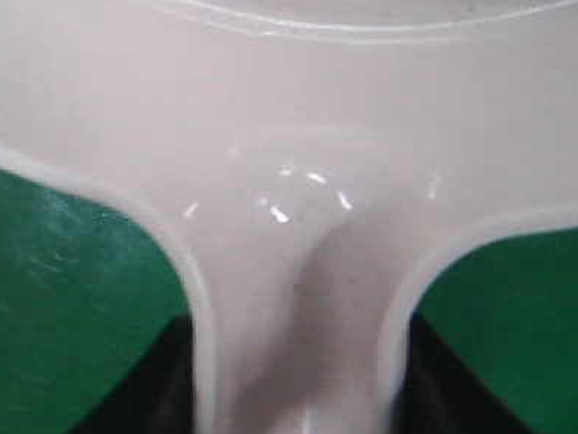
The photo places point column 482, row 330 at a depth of 19 cm.
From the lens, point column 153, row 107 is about 12 cm away.
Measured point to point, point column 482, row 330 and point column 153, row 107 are 11 cm apart.
